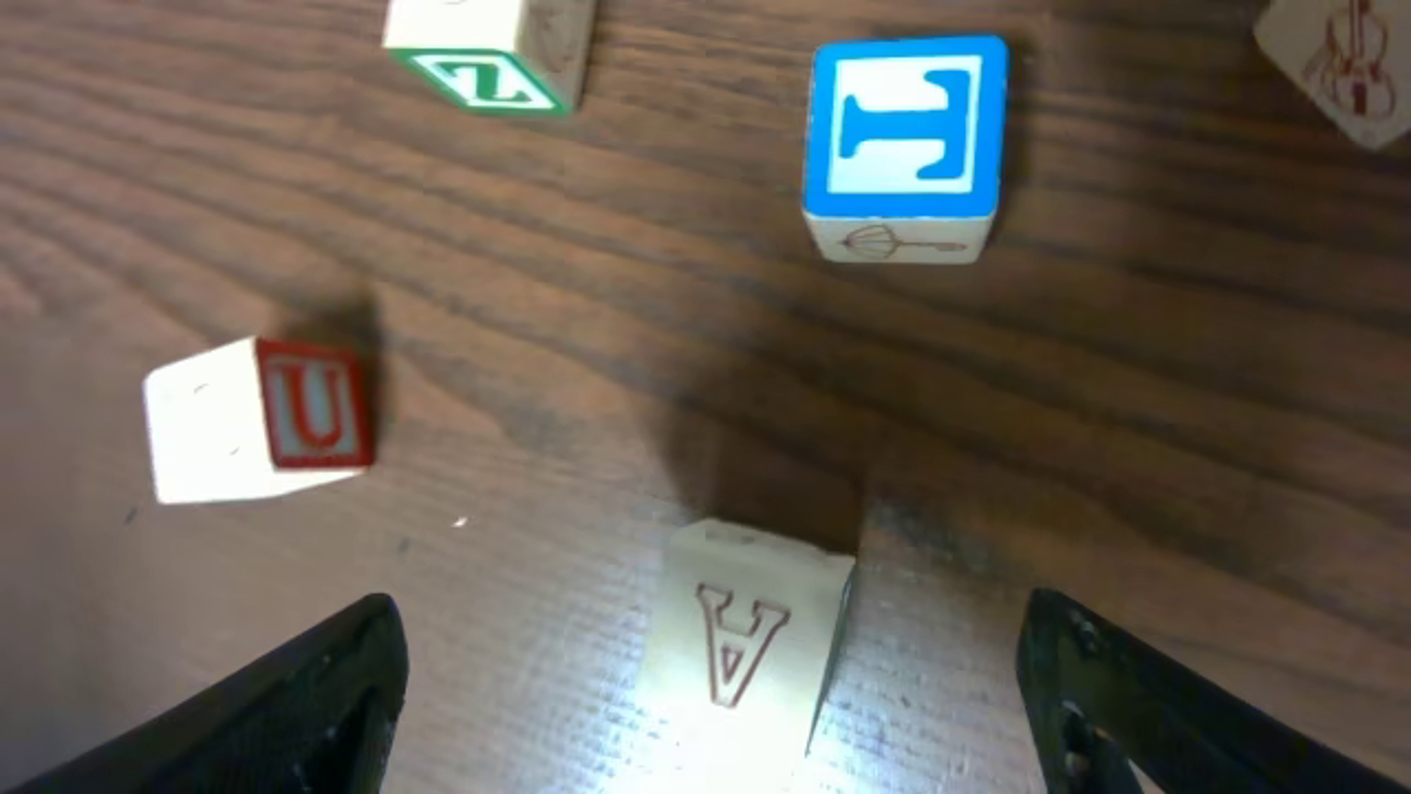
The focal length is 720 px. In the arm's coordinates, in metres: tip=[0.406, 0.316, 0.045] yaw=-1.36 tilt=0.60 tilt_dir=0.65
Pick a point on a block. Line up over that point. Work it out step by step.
Block: pixel (748, 629)
Spot straight below the gripper: (736, 623)
Error right in the image ~ 0.002 m
Error up in the image ~ 0.000 m
Image right, in the arm's axes = (cos(yaw), sin(yaw)) = (cos(-1.36), sin(-1.36)) = (0.209, -0.978)
Image up, in the arm's axes = (-sin(yaw), cos(yaw)) = (0.978, 0.209)
Move = error right * image right + error up * image up = 0.002 * (0.209, -0.978) + 0.000 * (0.978, 0.209) = (0.000, -0.002) m
New position = tip + move = (0.406, 0.316) + (0.000, -0.002) = (0.406, 0.314) m
Distance to move = sqrt(0.000**2 + (-0.002)**2) = 0.002 m
Lined up already (within 0.02 m)? 0.002 < 0.02, so yes
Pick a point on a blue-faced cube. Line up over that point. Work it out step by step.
Blue-faced cube: pixel (905, 133)
Spot straight below the gripper: (736, 623)
Error right in the image ~ 0.028 m
Error up in the image ~ 0.078 m
Image right, in the arm's axes = (cos(yaw), sin(yaw)) = (cos(-1.36), sin(-1.36)) = (0.209, -0.978)
Image up, in the arm's axes = (-sin(yaw), cos(yaw)) = (0.978, 0.209)
Move = error right * image right + error up * image up = 0.028 * (0.209, -0.978) + 0.078 * (0.978, 0.209) = (0.082, -0.011) m
New position = tip + move = (0.406, 0.316) + (0.082, -0.011) = (0.488, 0.305) m
Distance to move = sqrt(0.082**2 + (-0.011)**2) = 0.083 m
Lined up already (within 0.02 m)? 0.083 >= 0.02, so no
